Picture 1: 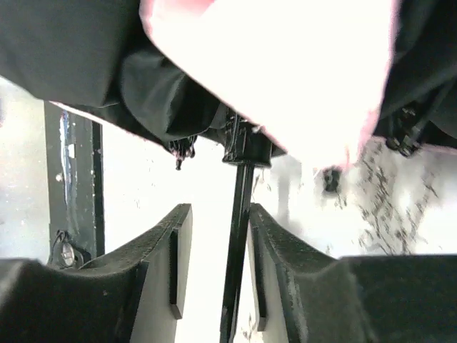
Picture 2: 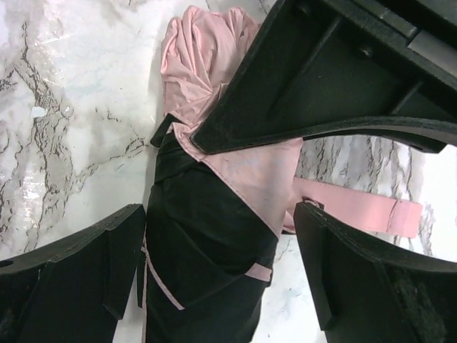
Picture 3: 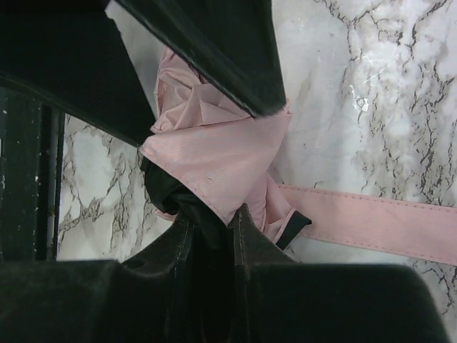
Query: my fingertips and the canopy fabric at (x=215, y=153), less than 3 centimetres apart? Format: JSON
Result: {"value": false}
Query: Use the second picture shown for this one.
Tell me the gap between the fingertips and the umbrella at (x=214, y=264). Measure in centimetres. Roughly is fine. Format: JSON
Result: {"value_cm": 3}
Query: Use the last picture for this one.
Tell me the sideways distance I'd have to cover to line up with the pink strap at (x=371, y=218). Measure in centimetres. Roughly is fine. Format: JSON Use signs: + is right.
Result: {"right_cm": 8}
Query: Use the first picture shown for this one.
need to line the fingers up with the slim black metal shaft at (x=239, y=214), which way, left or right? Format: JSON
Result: {"value": "right"}
